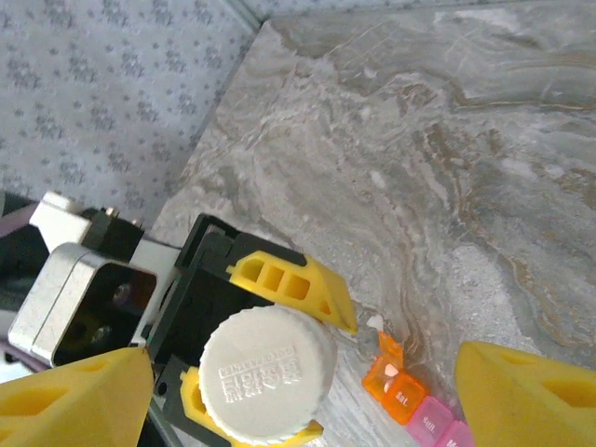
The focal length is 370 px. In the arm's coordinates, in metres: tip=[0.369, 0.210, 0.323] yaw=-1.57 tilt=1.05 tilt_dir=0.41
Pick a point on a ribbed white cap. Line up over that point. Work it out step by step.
Ribbed white cap: pixel (270, 358)
Spot straight below the gripper: (498, 393)
Gap right in the picture ≈ -0.019 m
Gap up in the picture ≈ 0.003 m
Picture right, in the arm's axes = (cos(yaw), sin(yaw)) = (cos(-1.57), sin(-1.57)) = (0.001, -1.000)
Picture up, in the arm's axes = (-sin(yaw), cos(yaw)) = (1.000, 0.001)
Move = gap right * picture right + gap up * picture up = -0.019 * (0.001, -1.000) + 0.003 * (1.000, 0.001) = (0.003, 0.019) m
Goal = tip + move = (0.369, 0.210) + (0.003, 0.019) = (0.372, 0.229) m
Distance to move = sqrt(0.003^2 + 0.019^2) = 0.019 m
Lined up before moving (within 0.02 m)? 0.019 < 0.02, so yes
